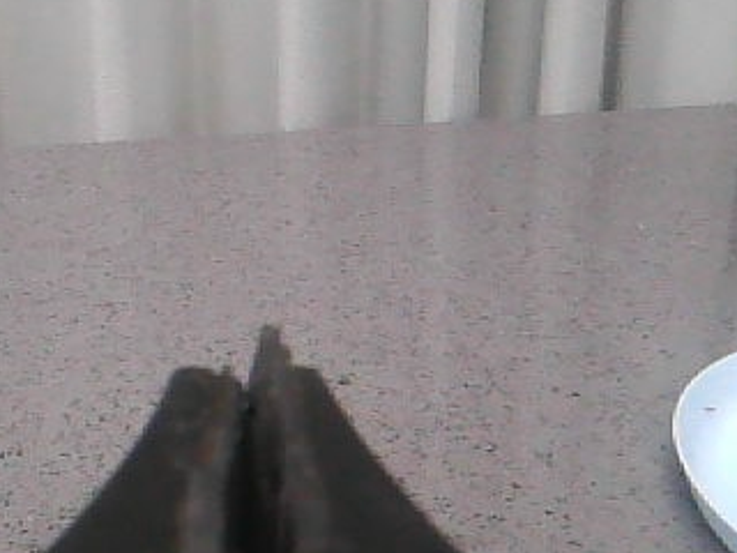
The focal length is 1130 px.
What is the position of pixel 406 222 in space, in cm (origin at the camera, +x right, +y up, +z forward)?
(2.2, 3.1, 65.8)

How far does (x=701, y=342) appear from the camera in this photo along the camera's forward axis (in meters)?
0.542

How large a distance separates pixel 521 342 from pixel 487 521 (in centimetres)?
13.4

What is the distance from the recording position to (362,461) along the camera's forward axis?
9.9 centimetres

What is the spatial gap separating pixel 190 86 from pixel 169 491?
72.5 centimetres

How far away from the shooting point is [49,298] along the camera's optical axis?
567 millimetres

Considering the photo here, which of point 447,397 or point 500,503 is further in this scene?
point 447,397

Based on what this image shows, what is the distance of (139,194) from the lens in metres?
0.693

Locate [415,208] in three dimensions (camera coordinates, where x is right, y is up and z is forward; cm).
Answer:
(2.8, 4.1, 67.9)

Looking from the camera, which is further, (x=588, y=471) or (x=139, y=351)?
(x=139, y=351)

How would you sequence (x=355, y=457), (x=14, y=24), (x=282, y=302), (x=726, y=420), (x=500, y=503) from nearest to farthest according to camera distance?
1. (x=355, y=457)
2. (x=500, y=503)
3. (x=726, y=420)
4. (x=282, y=302)
5. (x=14, y=24)

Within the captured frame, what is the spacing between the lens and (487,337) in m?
0.540

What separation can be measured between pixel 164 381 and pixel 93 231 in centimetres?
17.8

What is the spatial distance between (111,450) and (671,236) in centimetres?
34.5

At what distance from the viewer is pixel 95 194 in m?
0.692

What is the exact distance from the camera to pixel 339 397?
490mm

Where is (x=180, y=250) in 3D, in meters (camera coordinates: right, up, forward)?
(-0.104, 0.014, 0.622)

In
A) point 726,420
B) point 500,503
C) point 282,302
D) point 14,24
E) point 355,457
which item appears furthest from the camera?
point 14,24

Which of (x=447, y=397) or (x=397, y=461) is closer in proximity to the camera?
(x=397, y=461)

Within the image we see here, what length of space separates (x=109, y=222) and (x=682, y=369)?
326 mm

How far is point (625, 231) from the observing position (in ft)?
2.139

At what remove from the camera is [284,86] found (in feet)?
2.619

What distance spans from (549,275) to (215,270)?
0.174m
